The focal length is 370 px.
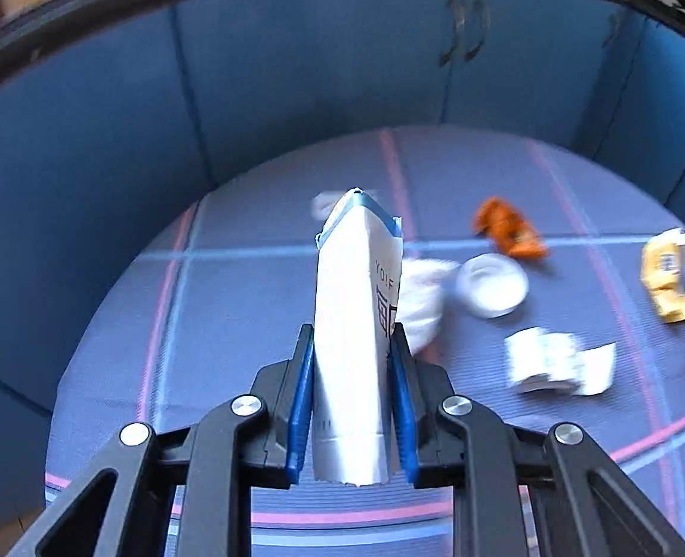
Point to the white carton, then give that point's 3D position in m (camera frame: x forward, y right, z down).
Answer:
(353, 339), at (0.091, 0.003, 0.015)

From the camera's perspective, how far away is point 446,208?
0.263 metres

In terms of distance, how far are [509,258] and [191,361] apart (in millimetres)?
213

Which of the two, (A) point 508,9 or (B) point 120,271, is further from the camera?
(A) point 508,9

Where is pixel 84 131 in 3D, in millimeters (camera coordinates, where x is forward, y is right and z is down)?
(222, -206, -112)

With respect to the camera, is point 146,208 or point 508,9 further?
point 508,9

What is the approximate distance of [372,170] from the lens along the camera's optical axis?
28.6 cm

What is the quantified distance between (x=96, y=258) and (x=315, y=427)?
0.324 meters

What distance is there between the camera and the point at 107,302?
0.692 feet

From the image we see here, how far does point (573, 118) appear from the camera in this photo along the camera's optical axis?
0.929m

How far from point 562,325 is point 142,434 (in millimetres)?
229

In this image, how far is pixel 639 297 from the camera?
214mm

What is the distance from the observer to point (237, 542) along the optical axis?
0.149ft

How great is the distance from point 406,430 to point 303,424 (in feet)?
0.078

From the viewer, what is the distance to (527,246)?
22.7 cm

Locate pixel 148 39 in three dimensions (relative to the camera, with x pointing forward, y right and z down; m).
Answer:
(0.209, -0.151, -0.179)

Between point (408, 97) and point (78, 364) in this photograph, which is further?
point (408, 97)

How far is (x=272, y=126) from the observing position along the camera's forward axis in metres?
0.351
